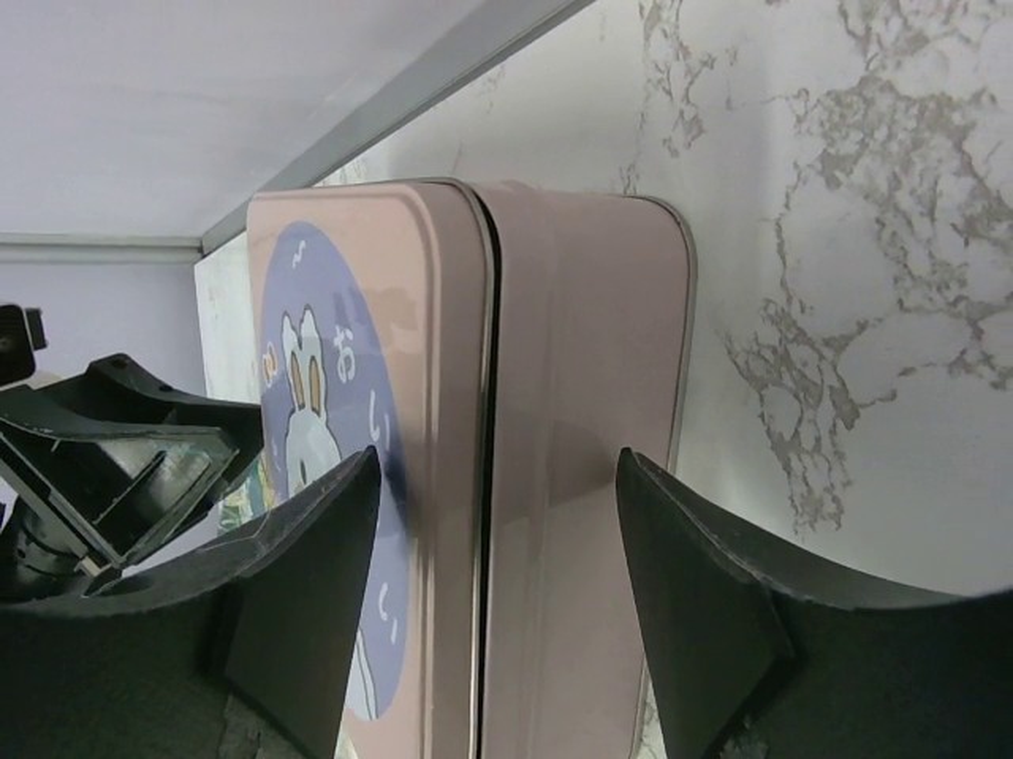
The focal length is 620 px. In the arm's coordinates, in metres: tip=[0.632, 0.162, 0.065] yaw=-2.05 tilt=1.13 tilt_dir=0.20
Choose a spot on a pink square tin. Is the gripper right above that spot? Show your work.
Pink square tin: pixel (491, 332)
Spot straight below the gripper: (496, 467)
Error right in the picture ~ 0.015 m
Error up in the picture ~ 0.032 m
Picture right, in the arm's axes = (cos(yaw), sin(yaw)) = (cos(-2.05), sin(-2.05)) = (-0.461, -0.887)
Picture up, in the arm's axes = (-sin(yaw), cos(yaw)) = (0.887, -0.461)
Move = error right * picture right + error up * picture up = 0.015 * (-0.461, -0.887) + 0.032 * (0.887, -0.461) = (0.021, -0.028) m
Target = tip + move = (0.632, 0.162) + (0.021, -0.028) = (0.653, 0.134) m
Length of the move = sqrt(0.021**2 + (-0.028)**2) = 0.035 m
Lined up (within 0.02 m)? 0.035 >= 0.02, so no
